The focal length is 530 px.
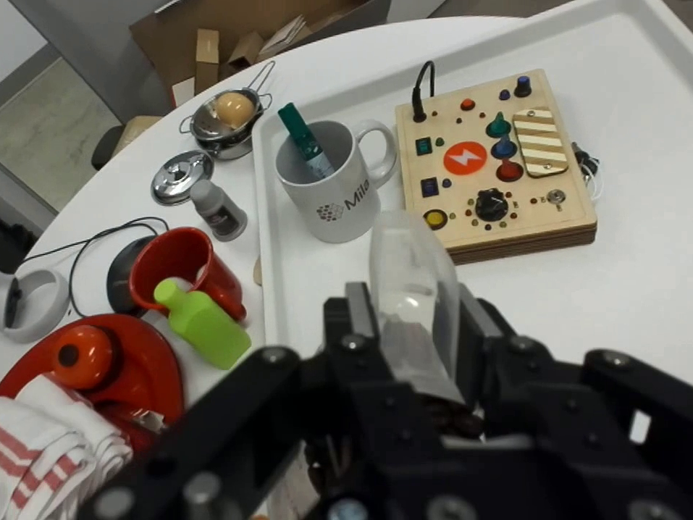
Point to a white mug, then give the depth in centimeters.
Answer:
(334, 208), 50.3 centimeters

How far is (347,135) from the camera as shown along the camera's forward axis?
505mm

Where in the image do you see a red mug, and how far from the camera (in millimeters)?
(219, 282), 508 millimeters

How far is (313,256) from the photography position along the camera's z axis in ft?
1.833

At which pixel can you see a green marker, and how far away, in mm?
(305, 144), 506 mm

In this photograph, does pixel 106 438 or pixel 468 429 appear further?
pixel 106 438

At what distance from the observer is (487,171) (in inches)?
20.14

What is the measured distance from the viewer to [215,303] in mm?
473

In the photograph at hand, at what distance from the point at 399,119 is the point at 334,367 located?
0.500 meters

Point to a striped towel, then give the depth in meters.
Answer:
(15,463), 0.421 meters

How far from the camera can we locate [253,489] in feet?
0.343

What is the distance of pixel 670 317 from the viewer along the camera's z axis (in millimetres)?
423

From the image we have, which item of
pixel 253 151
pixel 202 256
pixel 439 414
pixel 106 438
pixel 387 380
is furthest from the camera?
pixel 253 151

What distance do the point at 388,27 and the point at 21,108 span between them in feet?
8.457

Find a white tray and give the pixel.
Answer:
(645, 151)

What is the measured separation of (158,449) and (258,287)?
0.478m

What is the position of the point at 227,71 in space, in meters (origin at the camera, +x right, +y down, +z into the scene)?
(-0.237, -0.374, 1.038)

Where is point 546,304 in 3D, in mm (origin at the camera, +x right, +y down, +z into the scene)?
(165, 37, 457)

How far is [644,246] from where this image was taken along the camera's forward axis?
1.508ft

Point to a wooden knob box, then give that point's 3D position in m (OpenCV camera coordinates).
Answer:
(471, 183), at (0.116, -0.072, 0.510)

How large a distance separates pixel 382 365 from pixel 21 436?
45.3cm

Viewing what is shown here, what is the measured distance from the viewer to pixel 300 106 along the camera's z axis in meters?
0.645

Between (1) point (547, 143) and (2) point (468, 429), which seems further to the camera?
(1) point (547, 143)
